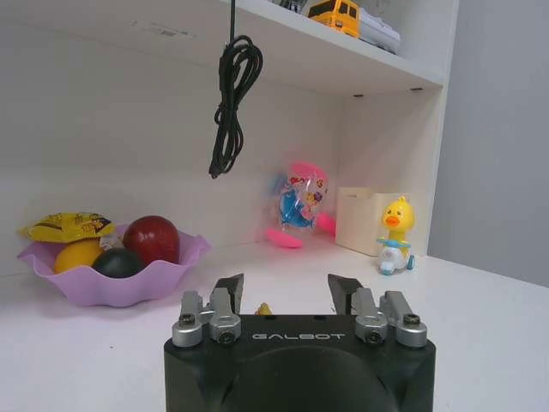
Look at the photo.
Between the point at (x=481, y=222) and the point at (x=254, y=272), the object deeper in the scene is the point at (x=481, y=222).
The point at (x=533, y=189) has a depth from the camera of 66.5 centimetres.
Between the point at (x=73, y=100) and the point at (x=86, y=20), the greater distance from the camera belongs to the point at (x=73, y=100).
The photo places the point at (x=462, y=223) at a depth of 78.3 centimetres.
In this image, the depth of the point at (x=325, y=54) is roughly 47.0 centimetres.
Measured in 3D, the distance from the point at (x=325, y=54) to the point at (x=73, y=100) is 39.2 centimetres.
